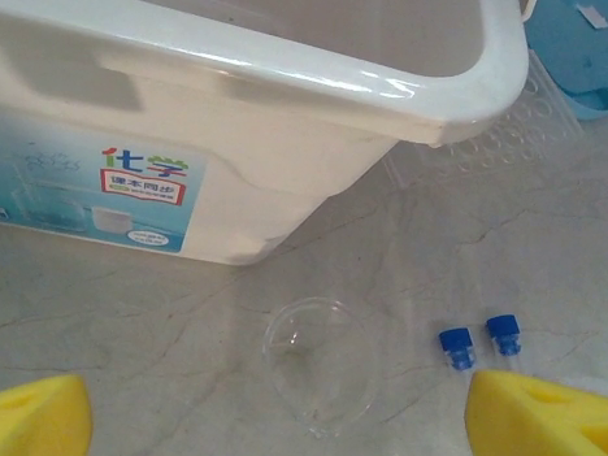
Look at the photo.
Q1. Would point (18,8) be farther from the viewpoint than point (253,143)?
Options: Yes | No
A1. No

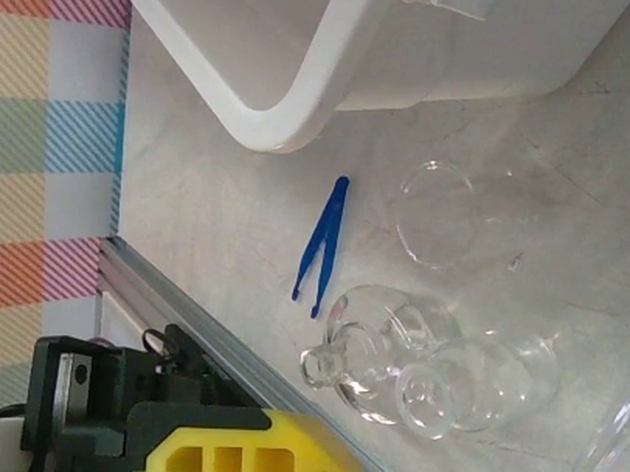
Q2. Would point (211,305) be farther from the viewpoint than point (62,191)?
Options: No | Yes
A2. No

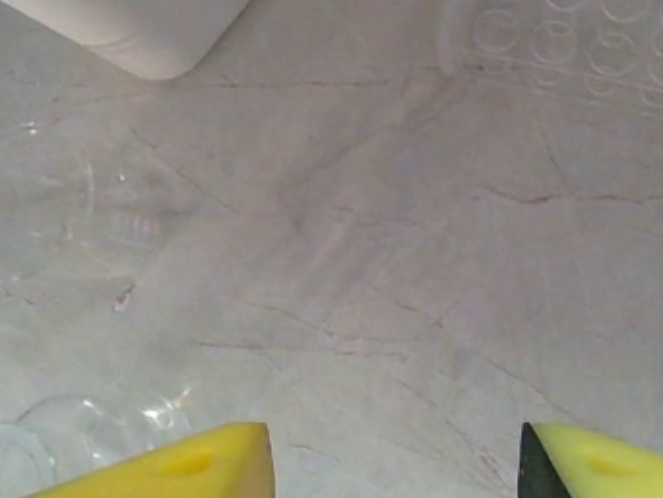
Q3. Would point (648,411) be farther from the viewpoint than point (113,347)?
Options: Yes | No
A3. No

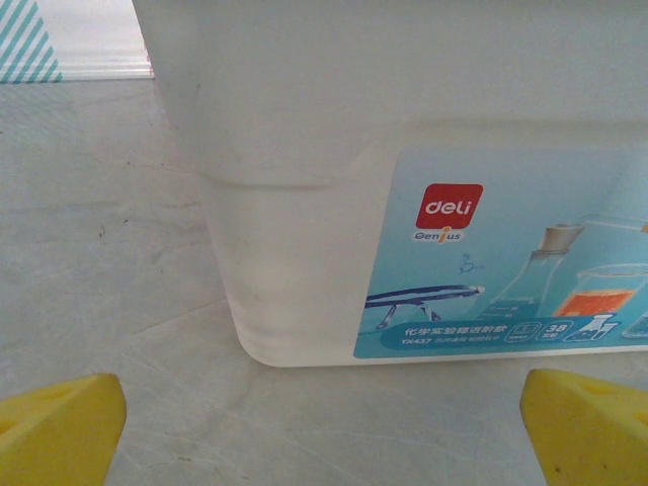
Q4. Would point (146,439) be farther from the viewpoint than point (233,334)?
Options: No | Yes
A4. No

